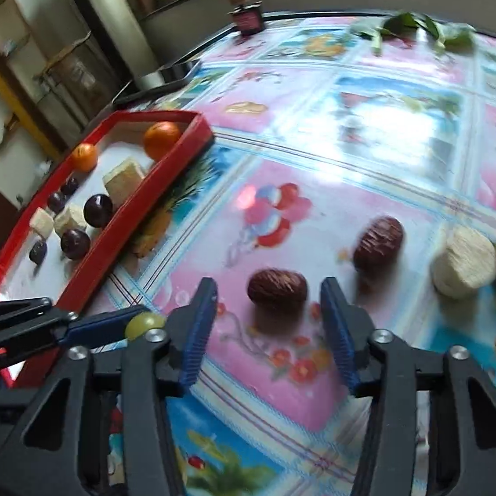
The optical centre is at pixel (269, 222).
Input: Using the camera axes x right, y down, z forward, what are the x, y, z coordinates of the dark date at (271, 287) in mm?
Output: (2, 32, 120)
